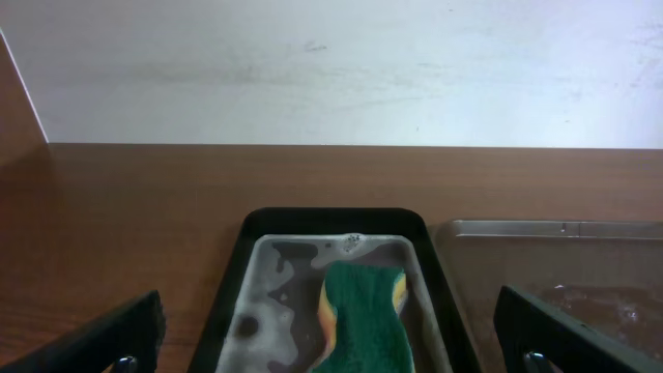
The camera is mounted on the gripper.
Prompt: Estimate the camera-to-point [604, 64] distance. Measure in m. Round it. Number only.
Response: 0.56

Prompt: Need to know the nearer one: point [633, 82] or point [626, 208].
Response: point [626, 208]

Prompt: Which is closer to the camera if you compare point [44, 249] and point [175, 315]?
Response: point [175, 315]

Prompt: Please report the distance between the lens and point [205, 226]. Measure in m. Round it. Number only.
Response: 0.41

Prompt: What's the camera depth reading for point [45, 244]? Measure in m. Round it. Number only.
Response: 0.38

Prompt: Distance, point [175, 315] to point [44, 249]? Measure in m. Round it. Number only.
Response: 0.21

